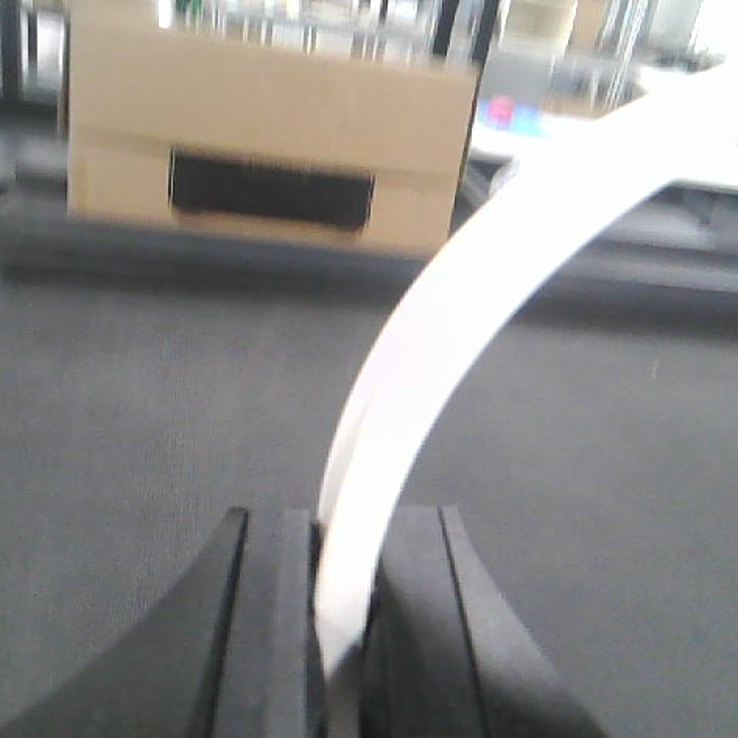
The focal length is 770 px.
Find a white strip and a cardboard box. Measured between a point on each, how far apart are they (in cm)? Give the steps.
White strip: pixel (565, 195), depth ≈ 9.4 cm
Cardboard box: pixel (184, 115), depth ≈ 83.9 cm
Difference across the image ≈ 29.1 cm
Depth difference = 83.9 − 9.4 = 74.5 cm
Distance = √(difference across the image² + depth difference²) = √(29.1² + 74.5²) = 80.0 cm
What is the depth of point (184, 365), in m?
0.766
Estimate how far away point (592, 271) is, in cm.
98.8
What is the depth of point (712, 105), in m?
0.093
